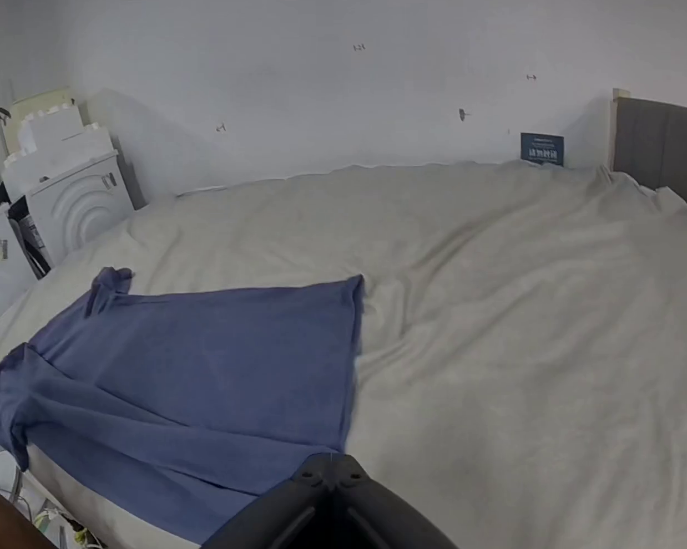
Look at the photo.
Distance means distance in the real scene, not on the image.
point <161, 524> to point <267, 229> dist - 54.4 cm
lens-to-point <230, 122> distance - 121.8 cm
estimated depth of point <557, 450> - 17.7 cm
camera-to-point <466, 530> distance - 14.6 cm
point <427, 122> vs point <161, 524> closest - point <161, 524>
